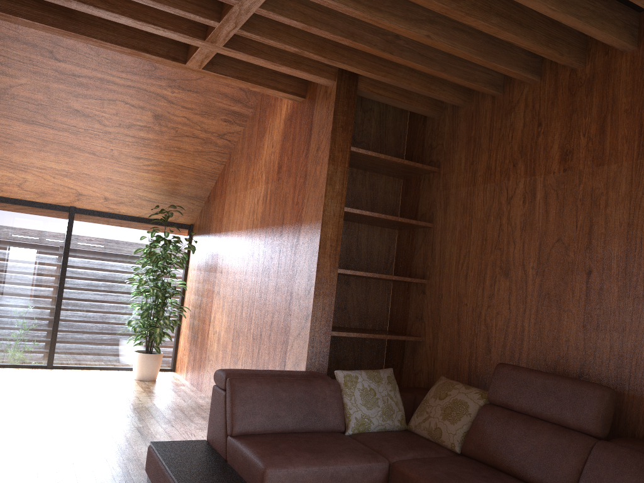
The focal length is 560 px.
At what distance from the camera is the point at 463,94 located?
11.6ft

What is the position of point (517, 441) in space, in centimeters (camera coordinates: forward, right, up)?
(247, 83, -87)

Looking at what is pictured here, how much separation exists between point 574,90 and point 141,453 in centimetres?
306

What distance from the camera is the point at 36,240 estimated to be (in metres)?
5.27

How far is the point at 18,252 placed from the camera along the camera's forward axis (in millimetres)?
5203

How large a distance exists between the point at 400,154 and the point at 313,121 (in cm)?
82

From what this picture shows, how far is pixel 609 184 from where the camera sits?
2.63m

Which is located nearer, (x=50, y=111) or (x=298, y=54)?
(x=298, y=54)

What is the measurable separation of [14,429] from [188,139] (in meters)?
2.63

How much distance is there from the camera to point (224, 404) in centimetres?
274

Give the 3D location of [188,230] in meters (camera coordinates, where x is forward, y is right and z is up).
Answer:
(5.96, -1.52, 0.15)

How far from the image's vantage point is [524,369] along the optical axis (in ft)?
8.75

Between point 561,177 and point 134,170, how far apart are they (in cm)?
375

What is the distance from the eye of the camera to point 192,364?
5.30m

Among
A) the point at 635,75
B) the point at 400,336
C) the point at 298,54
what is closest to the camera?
the point at 635,75

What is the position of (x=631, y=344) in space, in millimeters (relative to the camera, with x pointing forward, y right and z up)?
(2427, 1308, -436)

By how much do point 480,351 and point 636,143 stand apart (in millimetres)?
1376

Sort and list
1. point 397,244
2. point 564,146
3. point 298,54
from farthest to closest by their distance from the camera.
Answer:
1. point 397,244
2. point 298,54
3. point 564,146

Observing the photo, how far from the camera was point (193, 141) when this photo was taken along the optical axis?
193 inches

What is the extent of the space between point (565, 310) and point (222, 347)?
9.26 feet

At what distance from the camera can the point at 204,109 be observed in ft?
15.2

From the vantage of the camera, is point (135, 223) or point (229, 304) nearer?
point (229, 304)
